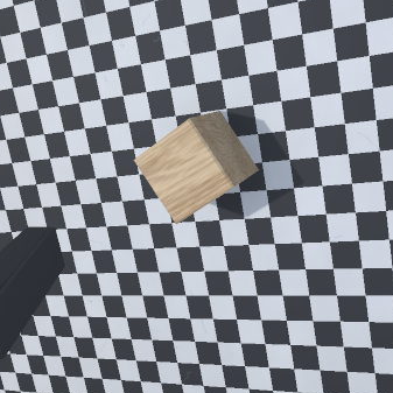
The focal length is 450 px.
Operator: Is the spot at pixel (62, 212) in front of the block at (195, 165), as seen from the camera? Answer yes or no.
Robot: no
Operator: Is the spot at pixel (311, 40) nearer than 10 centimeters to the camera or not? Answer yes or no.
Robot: no
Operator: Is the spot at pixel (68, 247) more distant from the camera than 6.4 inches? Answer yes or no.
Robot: yes
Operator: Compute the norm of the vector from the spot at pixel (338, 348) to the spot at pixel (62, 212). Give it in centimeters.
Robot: 23.1 centimeters
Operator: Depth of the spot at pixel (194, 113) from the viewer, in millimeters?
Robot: 303 millimeters
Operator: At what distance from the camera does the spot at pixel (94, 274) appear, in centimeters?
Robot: 37.9 centimeters
